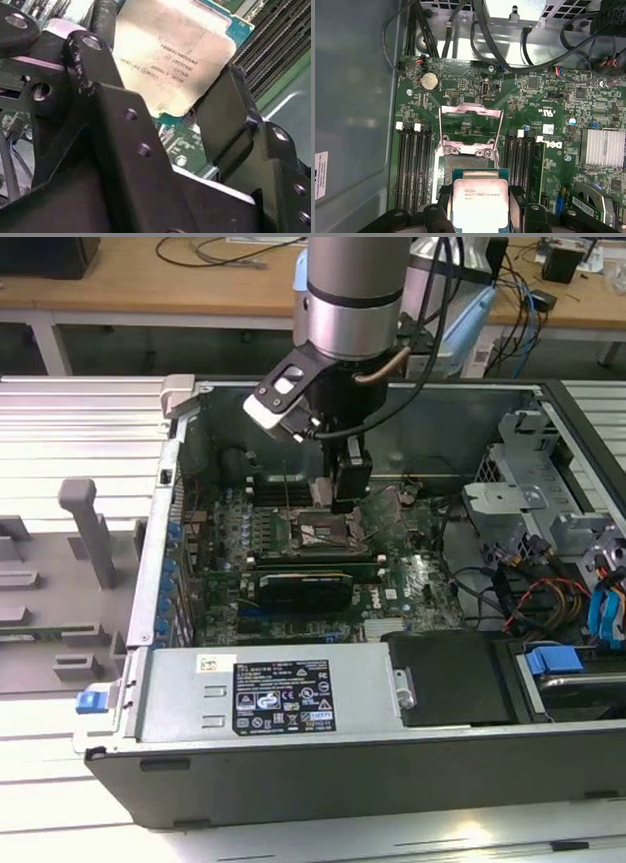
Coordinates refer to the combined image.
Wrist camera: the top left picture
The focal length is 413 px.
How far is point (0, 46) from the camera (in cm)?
9.3
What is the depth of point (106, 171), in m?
0.075
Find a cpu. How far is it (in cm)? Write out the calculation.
Position in the image: (172, 55)
Opposite edges: (116, 18), (216, 78)
Size in the image = √((216 - 116)² + (78 - 18)²) = 117 px
Physical size ≈ 4.2 cm
Distance = focal length · physical size / size in the image = 413 · 4.2 / 117 = 14.8 cm
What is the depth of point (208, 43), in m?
0.141
